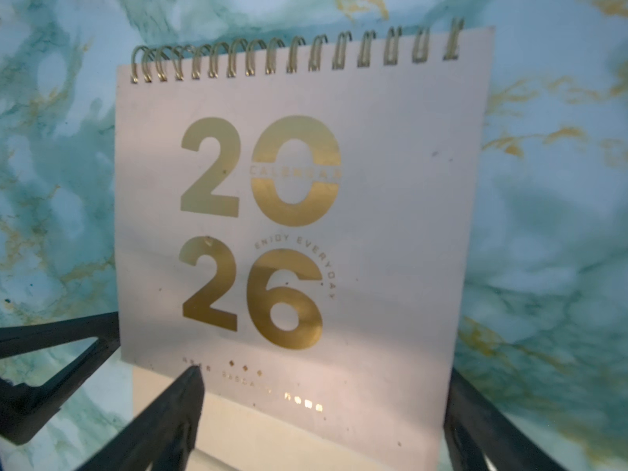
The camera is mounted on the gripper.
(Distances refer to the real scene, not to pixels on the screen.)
Going straight from the point at (42, 249) to the point at (493, 148) covers 25 centimetres.
The camera is separated from the point at (623, 354) by 8 centimetres.
The z-distance from the camera to the point at (268, 317) is 11 centimetres.
The camera is separated from the point at (408, 130) by 8 centimetres.
In camera coordinates, the point at (42, 249) has a depth of 17 centimetres.
In camera coordinates, the point at (493, 148) has a depth of 9 centimetres.
The camera sees the point at (516, 72) at a depth of 8 centimetres.
The point at (476, 403) lies at roughly 7 centimetres from the camera.
